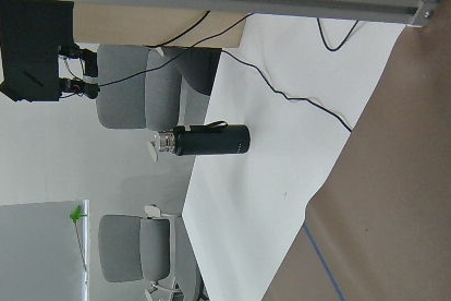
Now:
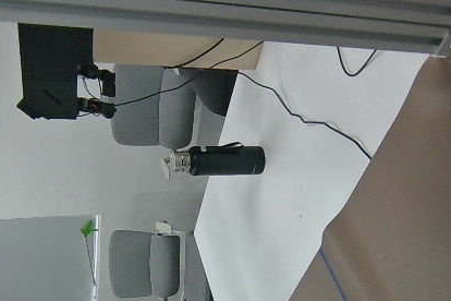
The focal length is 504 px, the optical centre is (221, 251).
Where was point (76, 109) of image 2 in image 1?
[59, 90]
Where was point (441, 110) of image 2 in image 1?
[417, 80]
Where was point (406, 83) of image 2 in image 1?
[386, 55]
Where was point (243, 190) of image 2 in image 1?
[229, 169]
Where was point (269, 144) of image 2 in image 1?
[253, 122]
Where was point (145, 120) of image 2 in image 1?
[131, 102]
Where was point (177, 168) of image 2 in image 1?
[161, 148]
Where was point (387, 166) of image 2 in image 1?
[366, 138]
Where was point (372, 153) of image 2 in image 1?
[352, 126]
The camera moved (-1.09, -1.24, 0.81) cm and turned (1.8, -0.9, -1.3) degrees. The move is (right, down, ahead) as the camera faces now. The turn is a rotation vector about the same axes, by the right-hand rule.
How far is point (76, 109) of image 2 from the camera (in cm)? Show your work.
In image 1: (59, 90)
Lens distortion: small
Corrected for the turn = (59, 90) rotated by (-1.8, 0.9, 1.3) degrees = (73, 105)
Parallax in y = 105 - 109 = -4 px, too small to triangulate
Depth by eye ~ 120.4 cm
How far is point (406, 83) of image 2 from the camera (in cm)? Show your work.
In image 1: (386, 55)
Lens distortion: small
Corrected for the turn = (386, 55) rotated by (-1.8, 0.9, 1.3) degrees = (397, 76)
Parallax in x = 397 - 406 = -9 px, too small to triangulate
Depth by eye ~ 75.8 cm
